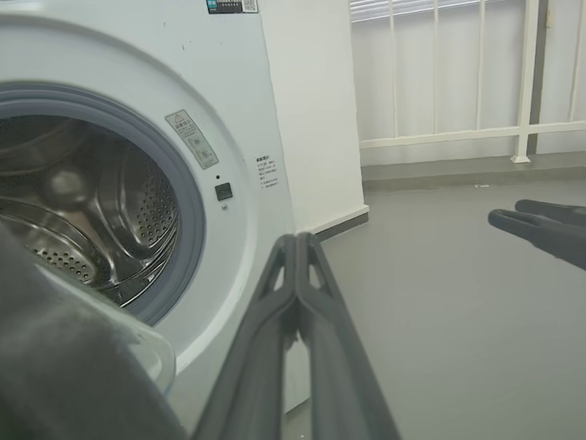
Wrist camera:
Input: Roughly how far is the spot at (103, 52) from the spot at (500, 118) in the actual scene (feet)? A rough figure will do. Just the number.
Output: 6
Input: What's the as-the-crow-flies distance from the spot at (566, 317) to the spot at (477, 104) (feet)? A rough figure will do. Just the number.
Output: 4
Input: Which of these is closer to the viewer: the spot at (500, 118) or the spot at (426, 232)?
Output: spot at (426, 232)
Input: Checking: how far is the spot at (477, 104) from my camera right now (feet)? A rough figure will do. Just the number.
Output: 6
Input: Which sits in front relative to the camera, the spot at (566, 317) or the spot at (103, 52)?
Output: spot at (103, 52)
